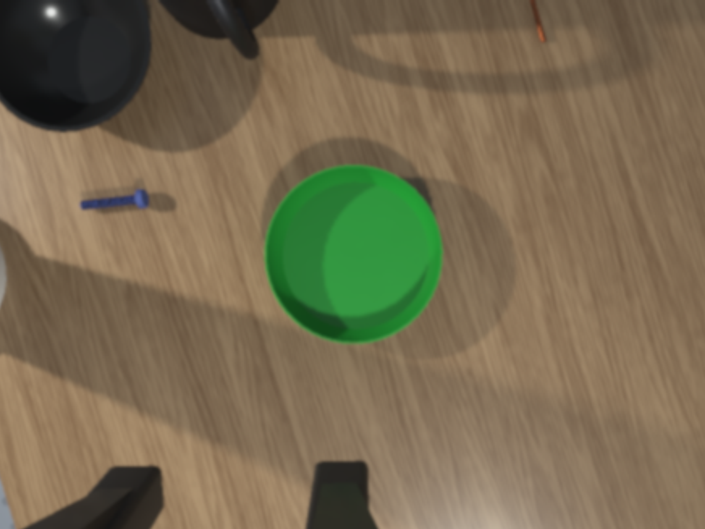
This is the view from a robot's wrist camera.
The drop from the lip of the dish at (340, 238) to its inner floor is 1.6 cm.
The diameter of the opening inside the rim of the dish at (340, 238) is 10.0 cm.
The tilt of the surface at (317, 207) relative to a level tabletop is 0 deg.
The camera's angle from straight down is 5 deg.
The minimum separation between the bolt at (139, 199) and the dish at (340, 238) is 8.0 cm.
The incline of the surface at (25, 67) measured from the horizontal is 48 deg.
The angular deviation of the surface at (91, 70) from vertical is 90 deg.
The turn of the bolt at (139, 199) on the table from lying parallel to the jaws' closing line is 5 deg.
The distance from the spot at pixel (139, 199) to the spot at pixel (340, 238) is 12.2 cm.
